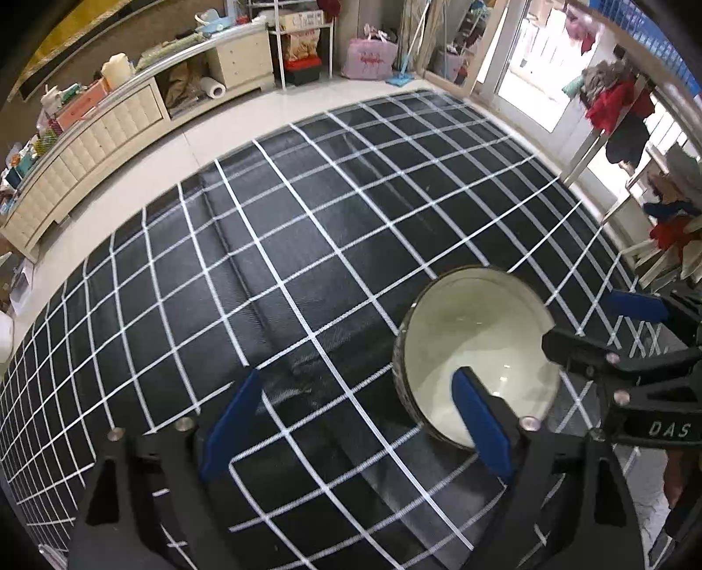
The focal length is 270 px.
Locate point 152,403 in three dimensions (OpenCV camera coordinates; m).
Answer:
(-0.162, 0.087, 0.156)

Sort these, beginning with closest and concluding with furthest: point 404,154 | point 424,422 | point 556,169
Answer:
1. point 424,422
2. point 404,154
3. point 556,169

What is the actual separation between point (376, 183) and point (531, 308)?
0.591 feet

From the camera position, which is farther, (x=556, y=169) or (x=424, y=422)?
(x=556, y=169)

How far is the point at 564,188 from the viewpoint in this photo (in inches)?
10.88

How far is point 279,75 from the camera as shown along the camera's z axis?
105.6 cm

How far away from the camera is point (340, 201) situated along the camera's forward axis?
0.23 metres

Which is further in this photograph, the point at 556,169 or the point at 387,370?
the point at 556,169

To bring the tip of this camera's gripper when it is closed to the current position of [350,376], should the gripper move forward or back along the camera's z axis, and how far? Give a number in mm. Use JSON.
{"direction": "forward", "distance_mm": 47}

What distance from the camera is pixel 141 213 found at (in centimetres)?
22.5

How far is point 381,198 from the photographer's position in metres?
0.24

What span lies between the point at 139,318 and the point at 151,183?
1.04 meters

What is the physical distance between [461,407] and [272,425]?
12.6 centimetres

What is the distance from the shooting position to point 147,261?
0.20 metres

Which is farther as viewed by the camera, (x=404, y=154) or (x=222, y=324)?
(x=404, y=154)

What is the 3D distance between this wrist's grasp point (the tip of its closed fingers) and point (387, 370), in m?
0.06

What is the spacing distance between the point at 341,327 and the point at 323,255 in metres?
0.06

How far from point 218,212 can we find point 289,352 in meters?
0.15

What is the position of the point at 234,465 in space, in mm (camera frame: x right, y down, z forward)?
(-85, 120, 146)

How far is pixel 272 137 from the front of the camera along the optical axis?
10.67 inches

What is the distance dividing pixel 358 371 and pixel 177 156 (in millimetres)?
1246

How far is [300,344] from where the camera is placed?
184 millimetres

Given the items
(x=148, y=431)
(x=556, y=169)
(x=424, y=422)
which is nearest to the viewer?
(x=424, y=422)

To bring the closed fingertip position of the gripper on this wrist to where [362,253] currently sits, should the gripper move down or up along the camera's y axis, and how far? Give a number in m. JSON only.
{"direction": "up", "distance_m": 0.068}

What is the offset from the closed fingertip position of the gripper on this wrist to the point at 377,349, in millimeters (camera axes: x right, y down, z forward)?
(16, 3, 55)

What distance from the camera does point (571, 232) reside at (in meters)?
0.24

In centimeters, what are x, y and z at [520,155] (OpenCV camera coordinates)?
(23.6, -19.8, 29.2)
